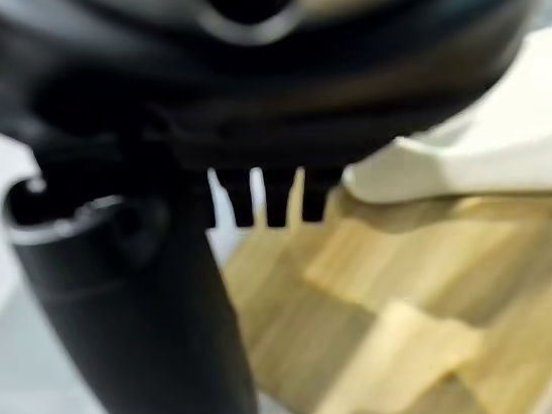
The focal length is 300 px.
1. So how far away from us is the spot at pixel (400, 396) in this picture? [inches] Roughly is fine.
Roughly 6 in.
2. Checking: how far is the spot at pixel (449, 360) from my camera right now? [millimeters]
Roughly 150 mm.
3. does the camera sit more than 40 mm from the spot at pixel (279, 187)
Yes.
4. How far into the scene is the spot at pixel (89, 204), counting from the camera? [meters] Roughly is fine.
Roughly 0.06 m.
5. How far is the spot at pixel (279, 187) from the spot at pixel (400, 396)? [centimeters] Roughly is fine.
Roughly 14 cm.
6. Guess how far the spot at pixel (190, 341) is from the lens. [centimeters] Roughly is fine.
Roughly 7 cm.
